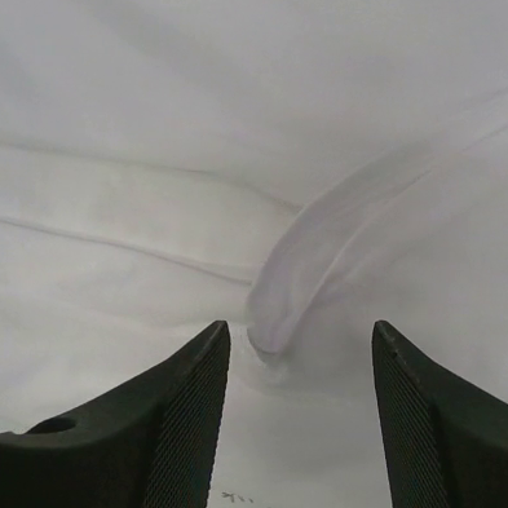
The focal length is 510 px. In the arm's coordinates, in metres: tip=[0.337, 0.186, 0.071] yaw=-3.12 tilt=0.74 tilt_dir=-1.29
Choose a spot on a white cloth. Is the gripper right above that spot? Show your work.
White cloth: pixel (118, 123)
Going straight down, the gripper lands at: (334, 294)
Error right in the picture ≈ -0.091 m
Error up in the picture ≈ 0.069 m
Picture right, in the arm's axes = (cos(yaw), sin(yaw)) = (cos(-3.12), sin(-3.12)) = (-1.000, -0.022)
Picture up, in the arm's axes = (-sin(yaw), cos(yaw)) = (0.022, -1.000)
Move = error right * picture right + error up * picture up = -0.091 * (-1.000, -0.022) + 0.069 * (0.022, -1.000) = (0.093, -0.067) m
New position = tip + move = (0.337, 0.186) + (0.093, -0.067) = (0.430, 0.119) m
Length of the move = sqrt(0.093^2 + (-0.067)^2) = 0.115 m
Lined up (within 0.02 m)? 0.115 >= 0.02, so no
